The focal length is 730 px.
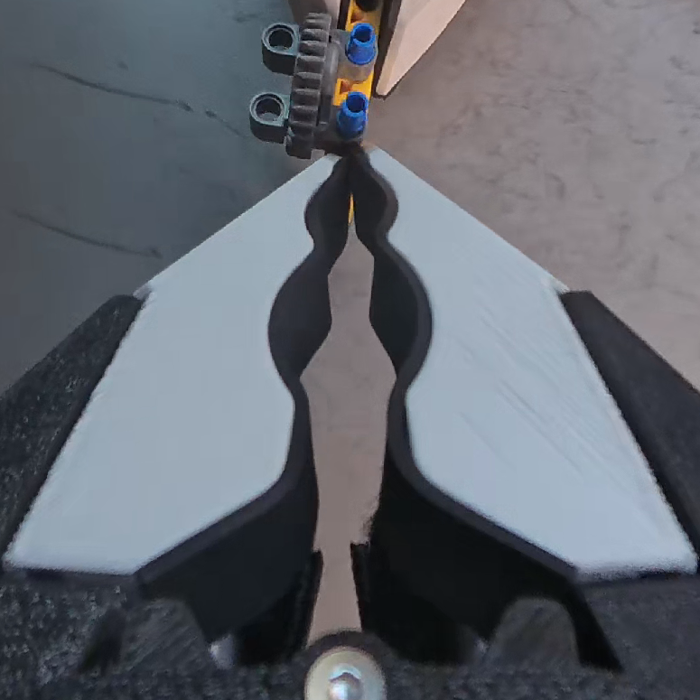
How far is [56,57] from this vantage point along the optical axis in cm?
17.0

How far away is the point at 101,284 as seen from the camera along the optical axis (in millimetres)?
175

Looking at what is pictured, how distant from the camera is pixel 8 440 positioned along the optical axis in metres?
0.08

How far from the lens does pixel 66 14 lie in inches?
6.68

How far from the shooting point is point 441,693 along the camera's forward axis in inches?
2.24

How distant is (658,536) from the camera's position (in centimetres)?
7.0
